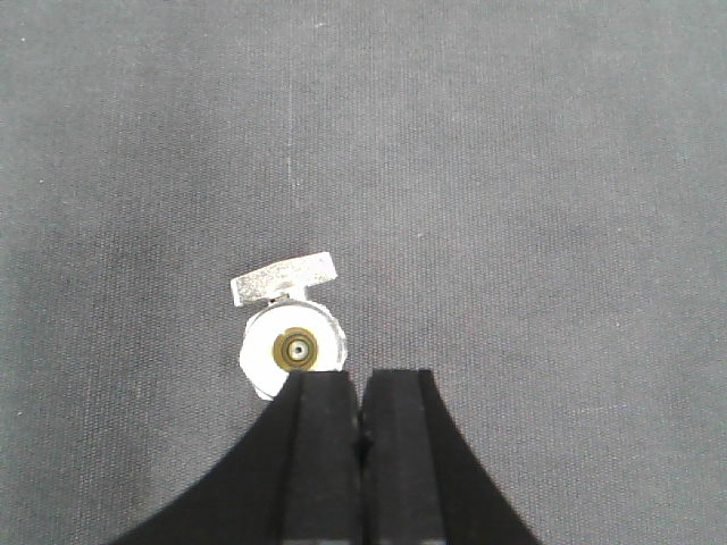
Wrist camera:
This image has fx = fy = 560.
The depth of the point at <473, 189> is 30.7cm.
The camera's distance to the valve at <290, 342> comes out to 21.9cm.
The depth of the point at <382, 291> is 29.5cm.
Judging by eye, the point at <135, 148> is 30.8cm from the camera.
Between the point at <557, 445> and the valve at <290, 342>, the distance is 15.5cm.
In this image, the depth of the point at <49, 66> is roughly 31.7cm.
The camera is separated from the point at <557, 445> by 28.3cm.
